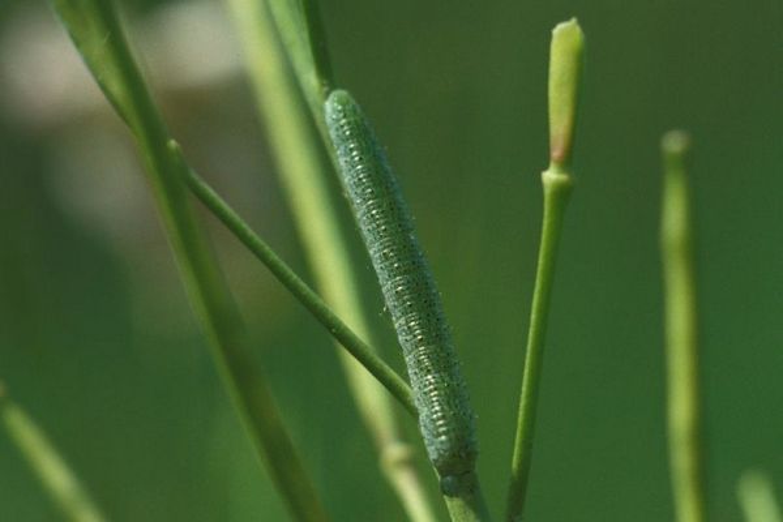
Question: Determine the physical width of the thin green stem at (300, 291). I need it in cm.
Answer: 0.1 cm

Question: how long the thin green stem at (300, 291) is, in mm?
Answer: 22 mm

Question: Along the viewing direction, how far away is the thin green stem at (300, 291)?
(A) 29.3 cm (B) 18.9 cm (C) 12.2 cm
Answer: C

